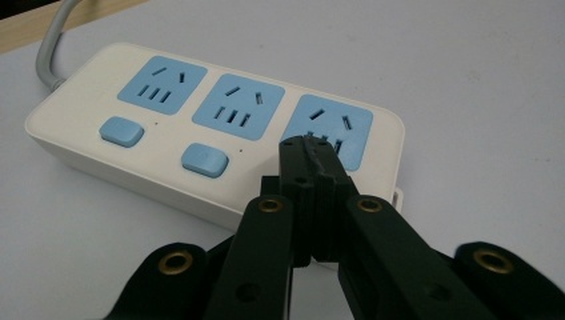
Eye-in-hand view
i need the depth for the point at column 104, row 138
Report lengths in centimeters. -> 12.6 cm
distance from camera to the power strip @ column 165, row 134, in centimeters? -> 12.7 cm
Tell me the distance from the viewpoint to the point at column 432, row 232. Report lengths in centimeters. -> 13.0 cm
